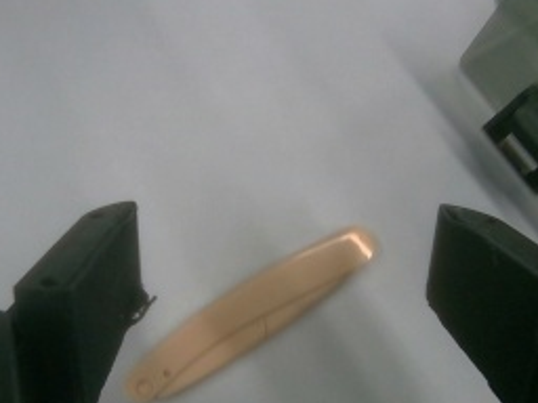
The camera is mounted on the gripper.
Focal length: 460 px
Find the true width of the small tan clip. 0.7 inches
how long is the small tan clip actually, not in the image 3.3 inches
